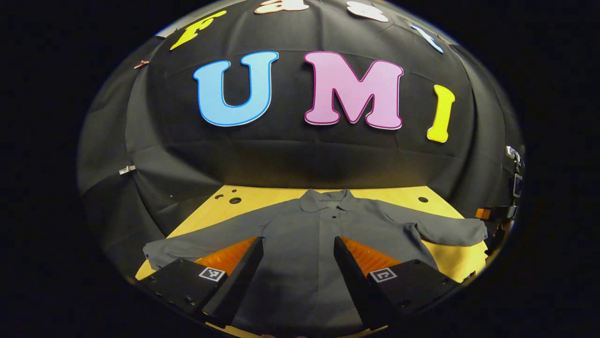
**From the camera, how far is pixel 375,267? Tell me briefly.**
Its depth is about 8.3 cm.

**How far is the flat grey collared shirt at 323,234 to pixel 237,112? Tell me briefly.**
52.2 cm

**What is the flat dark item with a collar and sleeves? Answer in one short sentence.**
It is a long-sleeved shirt laid out on the table.

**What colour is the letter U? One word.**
Blue

**distance camera the flat grey collared shirt at 323,234
Tell me briefly.**
38.9 cm from the camera.

**Please report the distance between the lens and pixel 323,190. Tell me briefly.**
Roughly 63.0 cm from the viewpoint.

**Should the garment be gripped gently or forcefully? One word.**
Gently

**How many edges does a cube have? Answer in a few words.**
Twelve edges

